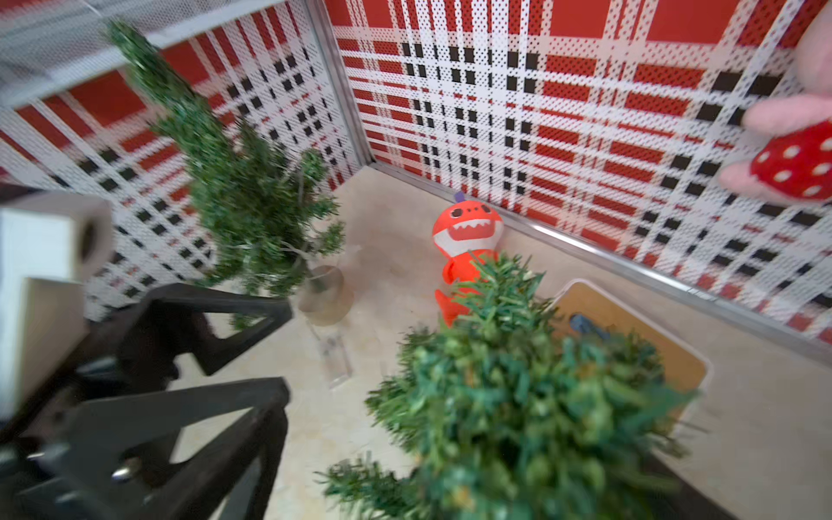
* **the orange plush at (x=469, y=224) observed depth:** 49.8cm
* **the orange plush at (x=469, y=224) left/right of gripper:** right
